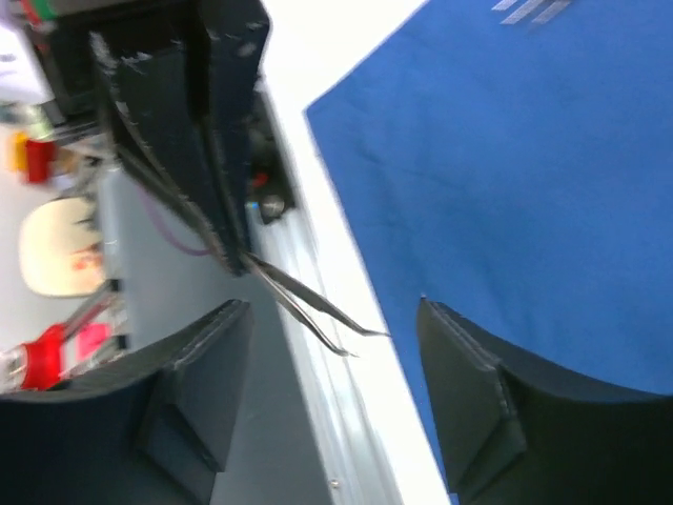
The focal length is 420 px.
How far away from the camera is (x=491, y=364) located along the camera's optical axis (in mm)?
84

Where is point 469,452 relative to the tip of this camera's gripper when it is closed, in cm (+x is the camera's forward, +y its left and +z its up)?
(-5.6, -3.4, -2.7)

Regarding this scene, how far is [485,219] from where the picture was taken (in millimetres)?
370

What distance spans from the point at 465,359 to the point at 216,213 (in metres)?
0.118

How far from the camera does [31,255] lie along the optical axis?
1246 mm

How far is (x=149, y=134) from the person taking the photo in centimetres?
13.2

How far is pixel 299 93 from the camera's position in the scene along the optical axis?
21.62 inches

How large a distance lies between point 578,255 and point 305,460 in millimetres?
370

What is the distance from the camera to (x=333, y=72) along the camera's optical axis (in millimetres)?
512

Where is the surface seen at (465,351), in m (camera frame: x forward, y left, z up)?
(0.095, -0.030, -0.023)

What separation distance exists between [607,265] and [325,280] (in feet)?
0.935

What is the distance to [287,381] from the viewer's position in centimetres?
51.7

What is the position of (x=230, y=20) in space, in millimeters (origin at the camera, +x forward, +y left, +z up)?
(118, 30, 67)

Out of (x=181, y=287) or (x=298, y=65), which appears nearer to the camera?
(x=298, y=65)

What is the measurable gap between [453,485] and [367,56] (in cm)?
46.8

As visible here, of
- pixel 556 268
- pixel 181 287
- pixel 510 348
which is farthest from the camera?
pixel 181 287

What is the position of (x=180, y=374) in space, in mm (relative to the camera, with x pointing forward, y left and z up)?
(83, 31, -25)

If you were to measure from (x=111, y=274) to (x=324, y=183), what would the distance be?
595 millimetres

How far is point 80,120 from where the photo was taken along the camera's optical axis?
0.163 m

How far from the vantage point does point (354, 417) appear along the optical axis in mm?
448

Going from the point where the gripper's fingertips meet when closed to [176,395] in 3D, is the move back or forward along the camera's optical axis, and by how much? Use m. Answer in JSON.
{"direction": "back", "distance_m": 0.069}

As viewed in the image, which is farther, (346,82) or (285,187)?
(285,187)

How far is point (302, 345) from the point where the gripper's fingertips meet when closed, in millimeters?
373

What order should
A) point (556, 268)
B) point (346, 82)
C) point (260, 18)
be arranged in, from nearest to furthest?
point (260, 18), point (556, 268), point (346, 82)

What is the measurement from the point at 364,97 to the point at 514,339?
30.4 cm

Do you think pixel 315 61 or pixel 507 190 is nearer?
pixel 507 190

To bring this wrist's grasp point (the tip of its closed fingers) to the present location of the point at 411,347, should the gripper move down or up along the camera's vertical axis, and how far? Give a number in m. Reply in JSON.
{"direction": "down", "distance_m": 0.076}
